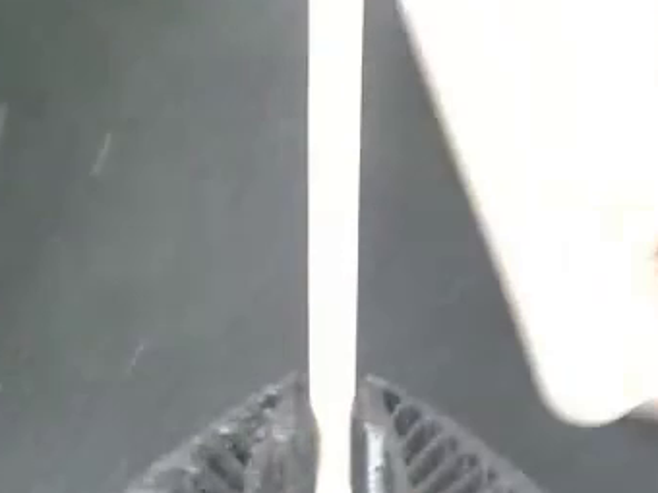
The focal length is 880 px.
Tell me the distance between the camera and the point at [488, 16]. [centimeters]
20.6
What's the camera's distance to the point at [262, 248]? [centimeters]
22.1
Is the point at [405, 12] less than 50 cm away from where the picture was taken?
yes
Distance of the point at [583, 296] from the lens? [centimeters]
21.3
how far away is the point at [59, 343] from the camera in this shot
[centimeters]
21.0
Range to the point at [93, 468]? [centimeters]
20.9
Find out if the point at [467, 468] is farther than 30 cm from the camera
no
